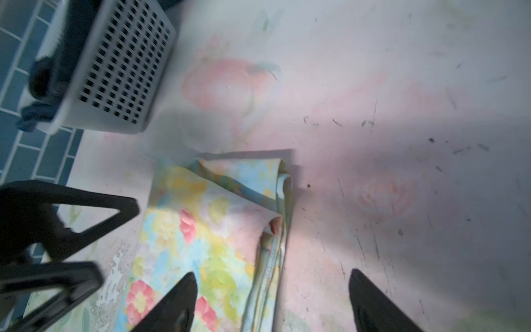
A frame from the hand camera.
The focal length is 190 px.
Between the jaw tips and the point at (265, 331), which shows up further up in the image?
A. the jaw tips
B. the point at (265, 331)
A.
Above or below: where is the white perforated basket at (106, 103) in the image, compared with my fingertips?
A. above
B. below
A.
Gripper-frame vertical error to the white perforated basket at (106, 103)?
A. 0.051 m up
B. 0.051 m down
A.
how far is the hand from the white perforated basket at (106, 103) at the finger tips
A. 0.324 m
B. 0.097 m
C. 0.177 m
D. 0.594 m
A.
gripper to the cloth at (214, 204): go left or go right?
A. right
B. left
B.
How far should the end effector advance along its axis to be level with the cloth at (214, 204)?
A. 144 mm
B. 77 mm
B.
